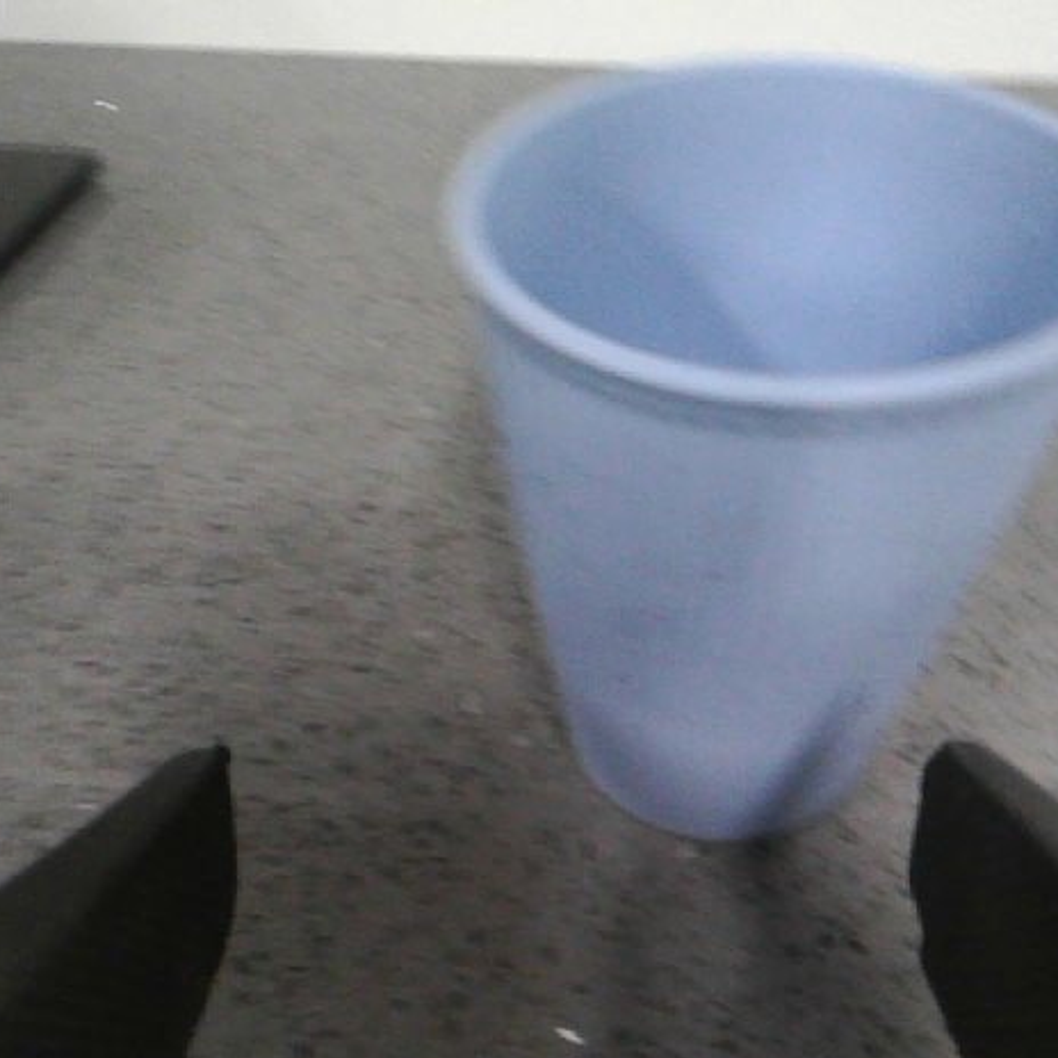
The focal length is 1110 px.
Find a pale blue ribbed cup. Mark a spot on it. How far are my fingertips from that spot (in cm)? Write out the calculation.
Where the fingertips would meet: at (599, 826), depth ≈ 11.7 cm
Pale blue ribbed cup: at (803, 302), depth ≈ 18.3 cm
Ahead = object depth - fingertip depth = 18.3 - 11.7 = 6.6 cm
Right of the fingertips ≈ 3.4 cm
Down from the fingertips ≈ -6.8 cm
Straight-line distance = √(ahead² + right² + down²) = √(6.6² + 3.4² + (-6.8)²) = 10.1 cm
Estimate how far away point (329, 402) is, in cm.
28.3
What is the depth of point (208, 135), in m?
0.394
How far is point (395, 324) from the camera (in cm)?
30.9
